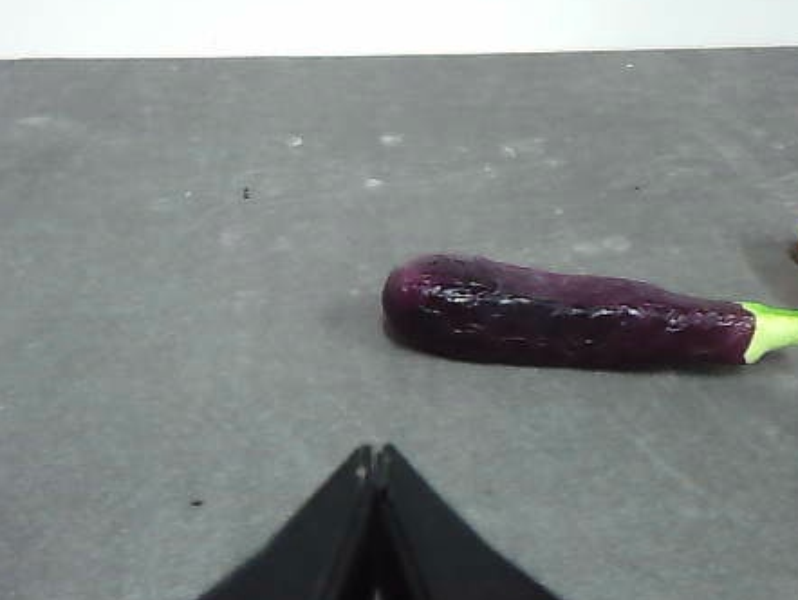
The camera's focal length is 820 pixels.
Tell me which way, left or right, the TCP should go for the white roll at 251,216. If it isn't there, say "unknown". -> unknown
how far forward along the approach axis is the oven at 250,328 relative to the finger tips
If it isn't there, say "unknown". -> unknown
